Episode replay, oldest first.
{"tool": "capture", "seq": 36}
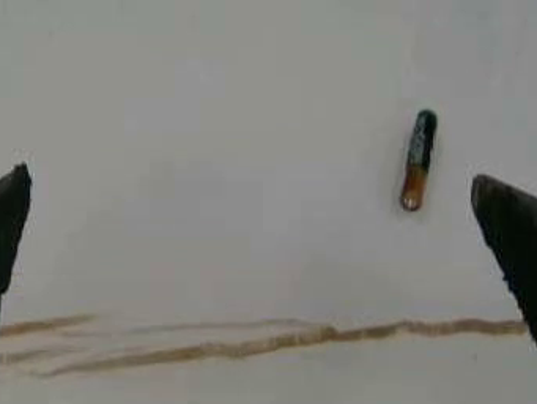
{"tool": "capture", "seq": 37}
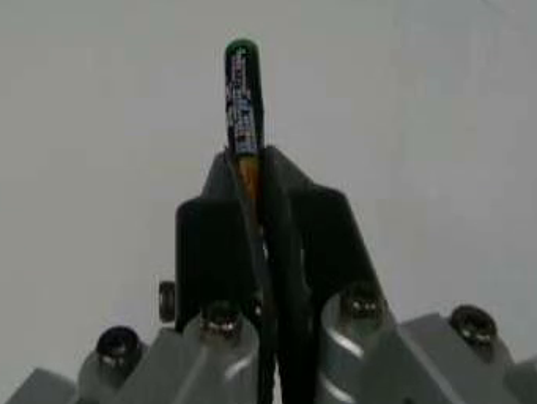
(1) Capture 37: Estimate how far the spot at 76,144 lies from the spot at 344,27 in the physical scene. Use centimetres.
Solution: 17.0 centimeters
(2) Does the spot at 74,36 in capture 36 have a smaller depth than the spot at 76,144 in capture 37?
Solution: no
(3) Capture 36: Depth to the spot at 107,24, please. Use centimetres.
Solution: 34.2 centimeters
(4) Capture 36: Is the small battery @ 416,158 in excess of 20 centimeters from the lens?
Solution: yes
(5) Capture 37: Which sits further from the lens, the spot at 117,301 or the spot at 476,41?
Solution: the spot at 476,41
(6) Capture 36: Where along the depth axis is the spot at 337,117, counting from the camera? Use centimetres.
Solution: 28.8 centimeters
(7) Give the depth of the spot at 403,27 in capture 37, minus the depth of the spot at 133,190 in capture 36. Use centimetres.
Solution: 4.4 centimeters
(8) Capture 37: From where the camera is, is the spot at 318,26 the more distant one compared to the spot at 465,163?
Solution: yes
